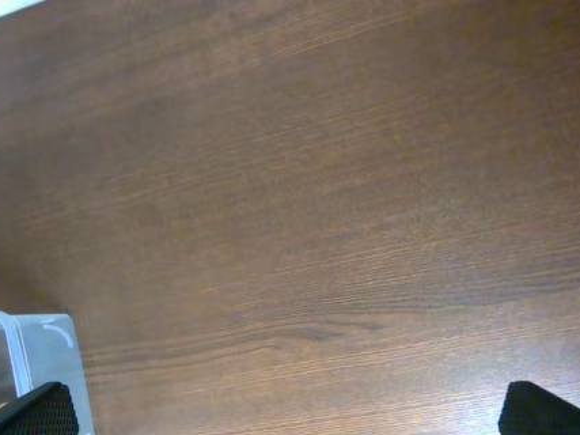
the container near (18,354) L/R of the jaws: Left
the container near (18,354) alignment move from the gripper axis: 21.8 centimetres left, 16.2 centimetres down
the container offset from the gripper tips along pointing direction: 21.7 centimetres
